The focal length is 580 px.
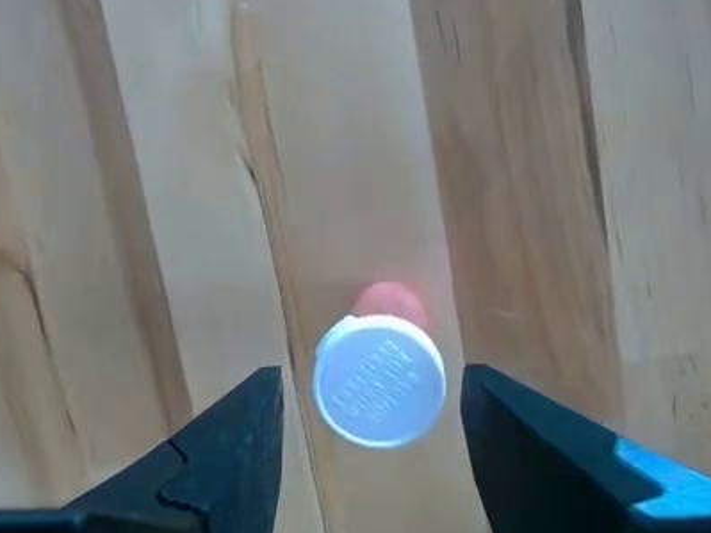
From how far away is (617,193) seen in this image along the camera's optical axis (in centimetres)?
17.0

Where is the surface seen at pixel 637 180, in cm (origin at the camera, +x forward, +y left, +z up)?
(16.9, -8.0, 2.4)

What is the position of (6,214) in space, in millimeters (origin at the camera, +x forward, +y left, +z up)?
(185, 115, 17)

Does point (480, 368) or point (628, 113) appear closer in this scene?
point (480, 368)

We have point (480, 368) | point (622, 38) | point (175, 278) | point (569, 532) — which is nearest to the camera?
point (569, 532)

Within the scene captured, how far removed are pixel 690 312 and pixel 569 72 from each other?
0.079 meters

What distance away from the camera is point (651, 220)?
170mm

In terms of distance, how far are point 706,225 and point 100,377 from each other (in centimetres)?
19.5

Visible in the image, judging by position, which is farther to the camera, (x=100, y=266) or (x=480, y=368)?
(x=100, y=266)

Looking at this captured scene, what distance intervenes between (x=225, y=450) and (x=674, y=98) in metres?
0.156

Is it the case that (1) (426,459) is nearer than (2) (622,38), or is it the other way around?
(2) (622,38)

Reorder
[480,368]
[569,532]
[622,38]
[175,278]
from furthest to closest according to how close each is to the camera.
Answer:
[175,278] → [622,38] → [480,368] → [569,532]

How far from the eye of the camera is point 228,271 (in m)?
0.183

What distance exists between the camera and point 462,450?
0.187 m

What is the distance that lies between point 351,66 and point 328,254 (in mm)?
55

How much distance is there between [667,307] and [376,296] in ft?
0.281

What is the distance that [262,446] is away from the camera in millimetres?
79

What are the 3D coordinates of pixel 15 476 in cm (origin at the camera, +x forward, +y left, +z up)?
(20.2, 12.5, -7.7)

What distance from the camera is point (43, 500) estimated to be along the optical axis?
203 millimetres

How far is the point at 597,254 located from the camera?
6.81 inches

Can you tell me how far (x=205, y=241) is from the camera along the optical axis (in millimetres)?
181

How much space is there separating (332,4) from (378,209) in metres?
0.059

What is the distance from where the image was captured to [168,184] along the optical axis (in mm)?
179
